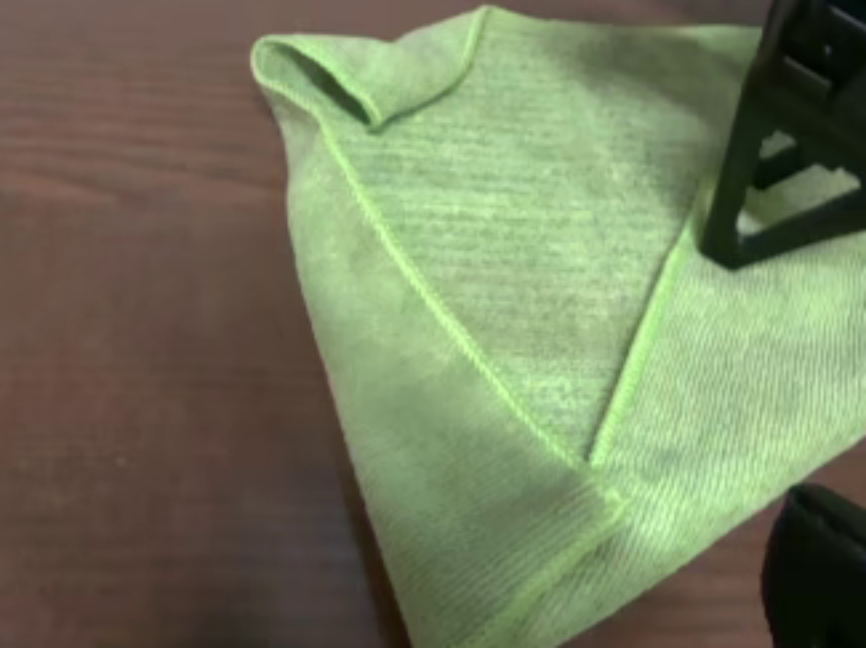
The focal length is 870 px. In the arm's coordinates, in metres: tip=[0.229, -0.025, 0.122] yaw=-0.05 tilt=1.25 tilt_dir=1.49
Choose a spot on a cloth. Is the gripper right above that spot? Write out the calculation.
Cloth: at (598, 390)
Spot straight below the gripper: below the image
Offset right in the image ≈ 0.088 m
Offset up in the image ≈ 0.117 m
Image right, in the arm's axes = (cos(yaw), sin(yaw)) = (cos(-0.05), sin(-0.05)) = (0.999, -0.050)
Image up, in the arm's axes = (-sin(yaw), cos(yaw)) = (0.050, 0.999)
Move = offset right · image right + offset up · image up = 0.088 · (0.999, -0.050) + 0.117 · (0.050, 0.999) = (0.094, 0.112) m
Target = tip + move = (0.229, -0.025) + (0.094, 0.112) = (0.323, 0.087) m
Length of the move = √(0.094² + 0.112²) = 0.146 m
Lined up (within 0.02 m)? 0.146 ≥ 0.02, so no
